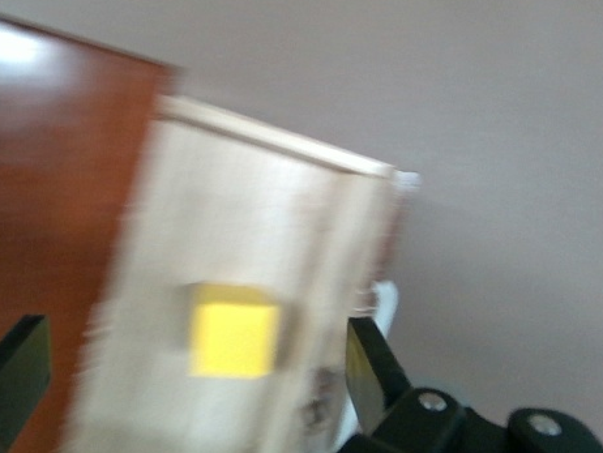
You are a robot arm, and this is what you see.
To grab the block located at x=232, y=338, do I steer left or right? It's right for the block located at x=232, y=338.
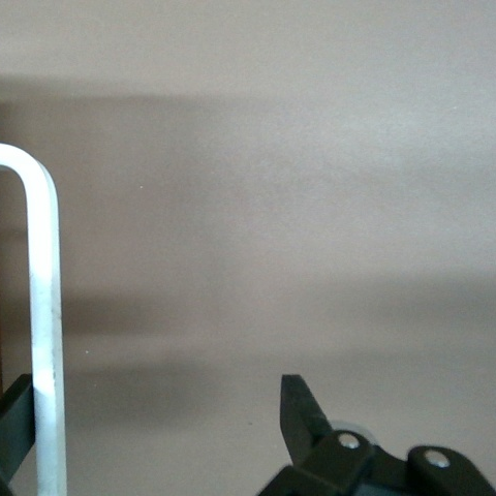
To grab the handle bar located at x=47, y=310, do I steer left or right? It's left for the handle bar located at x=47, y=310.
